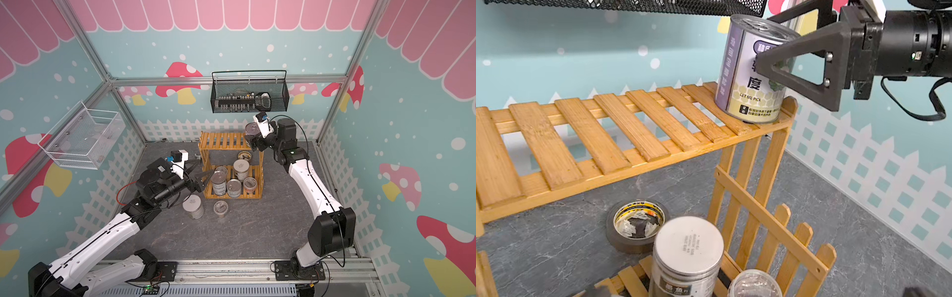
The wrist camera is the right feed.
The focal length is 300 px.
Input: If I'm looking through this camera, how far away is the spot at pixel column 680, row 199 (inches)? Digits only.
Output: 24.3
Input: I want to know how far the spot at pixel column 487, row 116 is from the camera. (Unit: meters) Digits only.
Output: 0.232
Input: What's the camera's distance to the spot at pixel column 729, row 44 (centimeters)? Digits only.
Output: 28.7
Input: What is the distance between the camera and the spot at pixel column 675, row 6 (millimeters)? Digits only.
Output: 403
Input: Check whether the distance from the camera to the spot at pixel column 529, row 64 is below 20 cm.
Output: No
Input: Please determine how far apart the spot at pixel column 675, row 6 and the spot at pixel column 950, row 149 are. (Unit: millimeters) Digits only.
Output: 611
